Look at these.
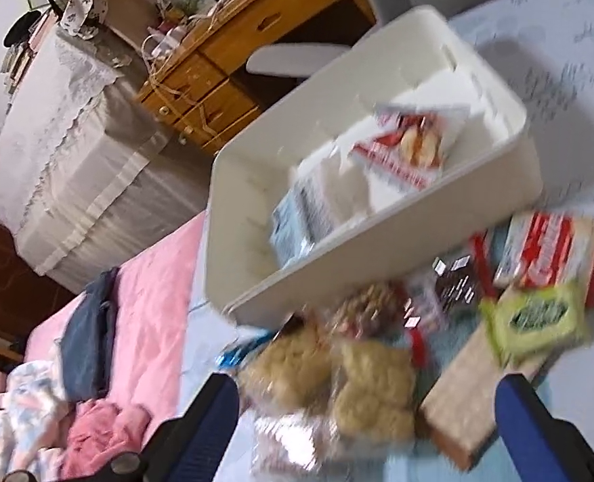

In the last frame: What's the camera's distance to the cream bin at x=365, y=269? ~13.5 in
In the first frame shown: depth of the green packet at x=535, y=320 ~8.9 in
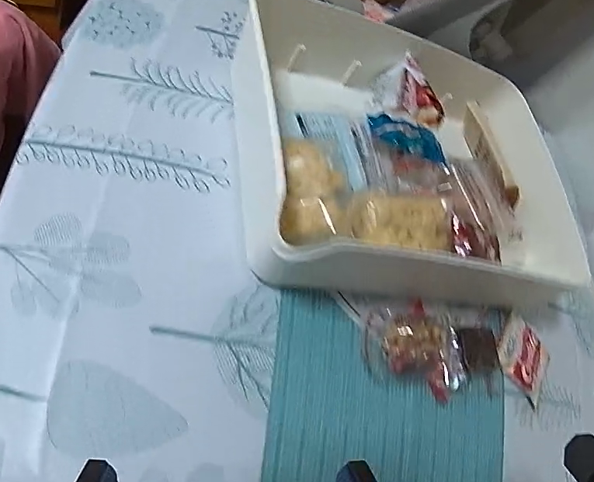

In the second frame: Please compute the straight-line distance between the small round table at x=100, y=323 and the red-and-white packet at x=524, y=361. ~14.1 in
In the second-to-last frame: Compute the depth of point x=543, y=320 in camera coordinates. ~8.8 in
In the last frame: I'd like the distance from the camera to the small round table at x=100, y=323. ~10.8 in
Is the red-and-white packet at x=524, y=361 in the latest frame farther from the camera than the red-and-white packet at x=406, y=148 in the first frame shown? yes
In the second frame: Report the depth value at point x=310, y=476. ~11.2 in
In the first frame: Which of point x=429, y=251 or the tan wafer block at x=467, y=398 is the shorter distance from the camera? the tan wafer block at x=467, y=398
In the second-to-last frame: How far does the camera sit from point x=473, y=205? ~11.4 in
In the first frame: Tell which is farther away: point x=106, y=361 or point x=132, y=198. point x=132, y=198
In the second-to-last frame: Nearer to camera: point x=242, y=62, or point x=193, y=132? point x=242, y=62
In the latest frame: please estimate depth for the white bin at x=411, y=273 ~12.7 in
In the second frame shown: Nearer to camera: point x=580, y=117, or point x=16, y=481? point x=16, y=481
